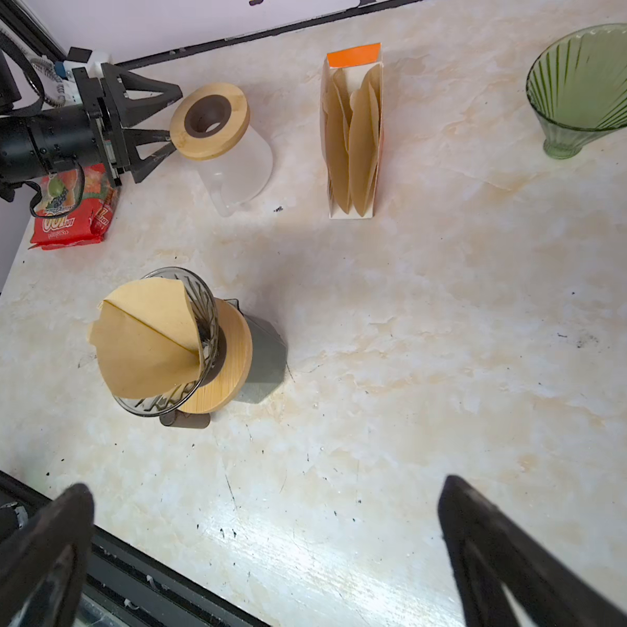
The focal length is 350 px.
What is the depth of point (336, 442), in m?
0.354
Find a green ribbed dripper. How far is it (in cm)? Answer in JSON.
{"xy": [604, 77], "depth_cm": 29.5}
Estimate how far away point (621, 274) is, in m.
0.302
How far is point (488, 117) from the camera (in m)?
0.386
